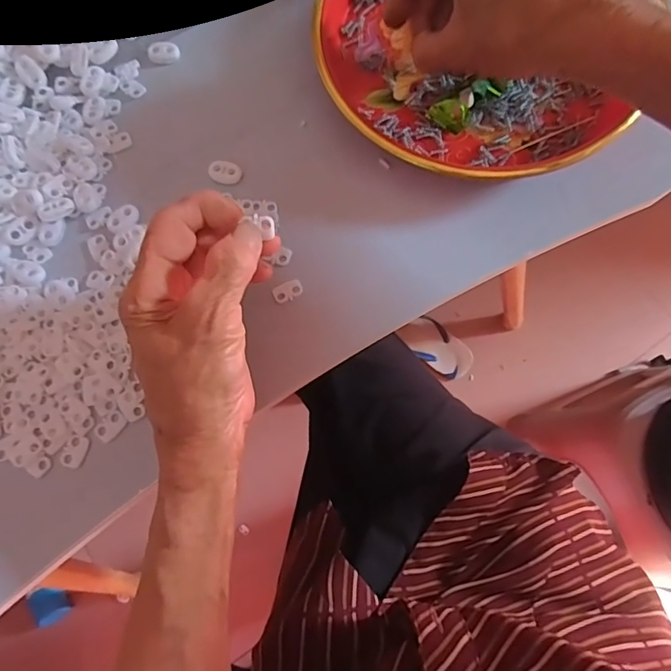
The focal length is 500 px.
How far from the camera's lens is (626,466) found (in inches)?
26.62

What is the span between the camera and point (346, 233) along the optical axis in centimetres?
32.1

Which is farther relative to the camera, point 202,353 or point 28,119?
point 28,119

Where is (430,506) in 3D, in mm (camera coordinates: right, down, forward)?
(74, 134, 392)

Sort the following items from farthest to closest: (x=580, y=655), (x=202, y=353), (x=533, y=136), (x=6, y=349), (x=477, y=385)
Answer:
1. (x=477, y=385)
2. (x=533, y=136)
3. (x=6, y=349)
4. (x=580, y=655)
5. (x=202, y=353)

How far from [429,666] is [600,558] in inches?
7.47

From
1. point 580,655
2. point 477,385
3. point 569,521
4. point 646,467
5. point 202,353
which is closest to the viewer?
point 202,353

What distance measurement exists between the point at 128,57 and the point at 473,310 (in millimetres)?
795

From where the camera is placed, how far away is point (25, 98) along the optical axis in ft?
1.099

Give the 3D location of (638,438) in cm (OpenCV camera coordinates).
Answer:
(40.8, 13.9, 67.1)

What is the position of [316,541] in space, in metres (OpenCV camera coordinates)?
(-0.016, 0.173, 0.418)

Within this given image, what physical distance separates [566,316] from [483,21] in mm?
875

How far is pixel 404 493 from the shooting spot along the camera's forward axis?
0.399 meters

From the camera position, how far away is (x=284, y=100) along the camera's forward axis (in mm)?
345

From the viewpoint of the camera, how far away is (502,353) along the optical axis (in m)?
1.020

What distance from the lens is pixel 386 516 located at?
0.392 metres

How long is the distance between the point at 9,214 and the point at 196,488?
0.228m

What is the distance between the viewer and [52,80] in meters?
0.338

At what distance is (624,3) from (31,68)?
35.3 cm

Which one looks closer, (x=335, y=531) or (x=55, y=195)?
(x=55, y=195)

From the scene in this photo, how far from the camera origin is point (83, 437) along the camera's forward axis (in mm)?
287

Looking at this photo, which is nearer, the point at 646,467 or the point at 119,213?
the point at 119,213

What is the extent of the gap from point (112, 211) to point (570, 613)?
42.1cm
